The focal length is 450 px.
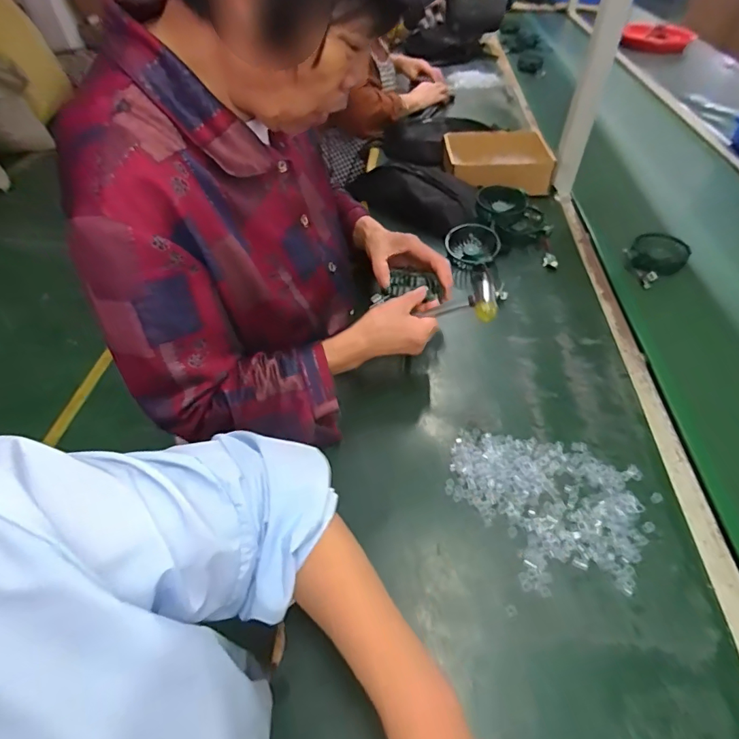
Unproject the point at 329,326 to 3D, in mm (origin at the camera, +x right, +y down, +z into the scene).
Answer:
(-57, -61, 636)

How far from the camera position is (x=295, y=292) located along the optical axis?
1.910 ft

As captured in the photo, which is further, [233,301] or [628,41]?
[628,41]

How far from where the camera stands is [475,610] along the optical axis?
42.3 centimetres

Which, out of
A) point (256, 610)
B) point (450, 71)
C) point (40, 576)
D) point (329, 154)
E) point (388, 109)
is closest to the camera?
point (40, 576)

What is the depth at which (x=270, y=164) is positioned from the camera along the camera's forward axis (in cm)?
49.8

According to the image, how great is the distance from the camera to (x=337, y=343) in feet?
1.78

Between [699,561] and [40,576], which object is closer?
[40,576]

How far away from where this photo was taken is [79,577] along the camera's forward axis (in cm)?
20.0

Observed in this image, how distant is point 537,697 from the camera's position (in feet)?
1.24

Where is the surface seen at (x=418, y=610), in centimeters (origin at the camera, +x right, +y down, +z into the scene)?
(4.7, 22.8, 43.1)

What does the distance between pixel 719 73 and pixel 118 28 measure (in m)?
2.22

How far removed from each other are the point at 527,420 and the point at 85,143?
1.769ft

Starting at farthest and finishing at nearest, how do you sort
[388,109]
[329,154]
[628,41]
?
1. [628,41]
2. [329,154]
3. [388,109]

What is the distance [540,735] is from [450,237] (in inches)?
26.46

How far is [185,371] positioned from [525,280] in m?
0.55

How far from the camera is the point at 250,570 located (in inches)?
12.74

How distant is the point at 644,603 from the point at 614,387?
10.43 inches

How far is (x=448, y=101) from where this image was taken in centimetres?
133.3

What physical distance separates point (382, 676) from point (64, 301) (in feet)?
7.20

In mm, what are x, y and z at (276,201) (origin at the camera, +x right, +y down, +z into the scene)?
(-108, -195, 529)

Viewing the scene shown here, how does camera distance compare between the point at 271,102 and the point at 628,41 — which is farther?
the point at 628,41

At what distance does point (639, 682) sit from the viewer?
378 millimetres
